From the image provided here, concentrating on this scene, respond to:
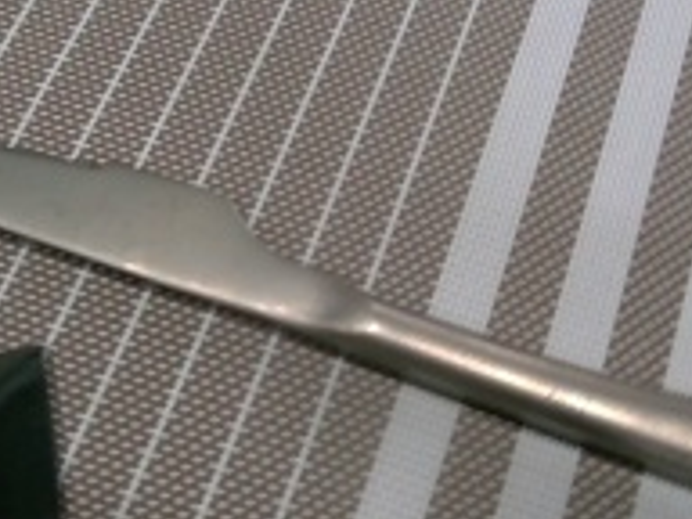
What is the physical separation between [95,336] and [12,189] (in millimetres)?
35

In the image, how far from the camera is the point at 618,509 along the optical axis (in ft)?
0.43

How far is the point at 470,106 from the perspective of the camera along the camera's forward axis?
6.47 inches

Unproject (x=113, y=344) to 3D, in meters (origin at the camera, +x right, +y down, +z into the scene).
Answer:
(-0.042, 0.016, 0.142)

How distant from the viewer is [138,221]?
0.15m

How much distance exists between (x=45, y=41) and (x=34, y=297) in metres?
0.06

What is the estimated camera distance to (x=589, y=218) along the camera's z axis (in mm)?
154

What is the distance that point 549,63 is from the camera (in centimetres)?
16.9

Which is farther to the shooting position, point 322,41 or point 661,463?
point 322,41

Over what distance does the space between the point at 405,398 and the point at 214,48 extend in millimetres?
84

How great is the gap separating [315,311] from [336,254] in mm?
13

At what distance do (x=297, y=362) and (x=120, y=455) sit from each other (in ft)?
0.11

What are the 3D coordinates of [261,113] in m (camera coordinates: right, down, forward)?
(-0.017, -0.029, 0.163)

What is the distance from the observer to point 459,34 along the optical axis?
172 millimetres

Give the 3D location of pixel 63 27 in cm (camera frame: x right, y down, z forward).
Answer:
(-6.0, -4.9, 17.1)

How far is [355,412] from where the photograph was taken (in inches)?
5.43

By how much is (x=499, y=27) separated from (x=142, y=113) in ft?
0.25

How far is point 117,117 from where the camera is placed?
16.2 centimetres

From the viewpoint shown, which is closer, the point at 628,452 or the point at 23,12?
the point at 628,452

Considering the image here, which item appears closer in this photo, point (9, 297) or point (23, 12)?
point (9, 297)

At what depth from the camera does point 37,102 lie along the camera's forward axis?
163 millimetres
